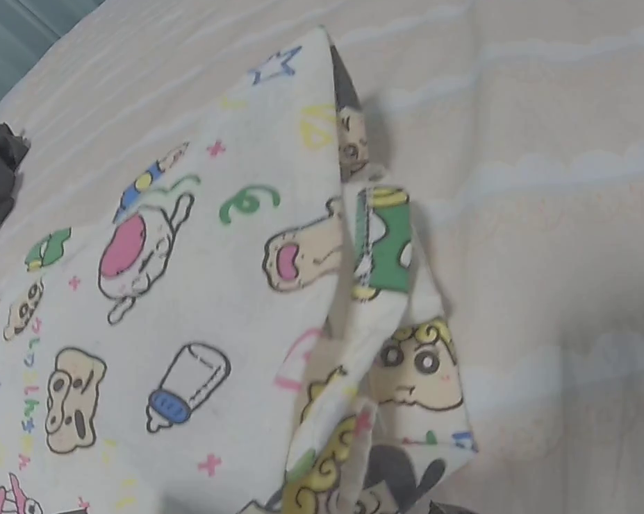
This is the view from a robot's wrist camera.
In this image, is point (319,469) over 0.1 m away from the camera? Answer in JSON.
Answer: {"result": false}
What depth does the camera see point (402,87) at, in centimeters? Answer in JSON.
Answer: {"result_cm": 19.6}
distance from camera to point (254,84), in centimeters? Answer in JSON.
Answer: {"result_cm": 15.1}
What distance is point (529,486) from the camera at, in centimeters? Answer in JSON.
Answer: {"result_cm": 9.1}
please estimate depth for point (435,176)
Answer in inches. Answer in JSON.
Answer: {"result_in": 6.4}
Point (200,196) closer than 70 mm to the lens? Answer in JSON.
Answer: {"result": false}
